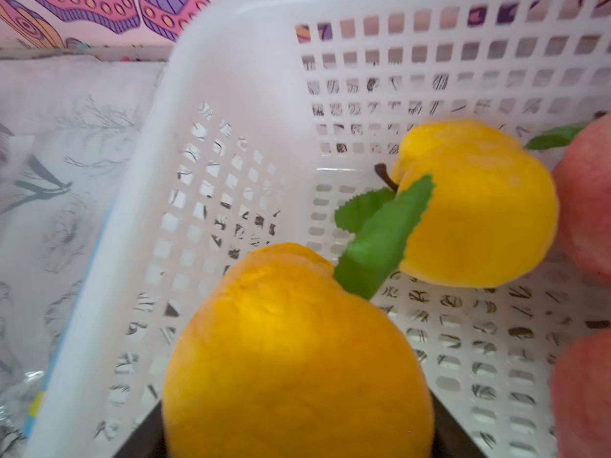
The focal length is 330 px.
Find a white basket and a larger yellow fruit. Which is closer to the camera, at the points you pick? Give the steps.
White basket: pixel (277, 117), depth ~ 19.0 cm
Larger yellow fruit: pixel (483, 233), depth ~ 12.5 cm
Depths: 12.5 < 19.0
Closer: larger yellow fruit
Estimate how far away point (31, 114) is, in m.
0.345
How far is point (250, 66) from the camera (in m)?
0.165
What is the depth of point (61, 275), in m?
0.265
